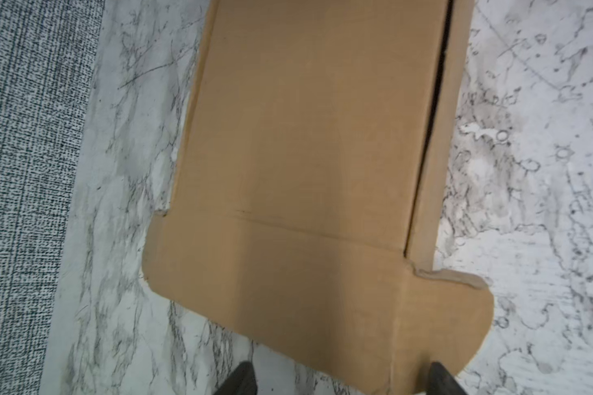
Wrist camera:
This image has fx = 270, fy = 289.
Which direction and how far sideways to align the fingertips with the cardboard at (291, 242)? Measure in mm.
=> Roughly 18 mm left for the cardboard at (291, 242).
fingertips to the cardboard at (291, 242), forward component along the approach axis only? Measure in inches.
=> The cardboard at (291, 242) is 1.4 in ahead.
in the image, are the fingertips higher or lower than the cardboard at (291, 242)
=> In the image, the fingertips appear lower than the cardboard at (291, 242).
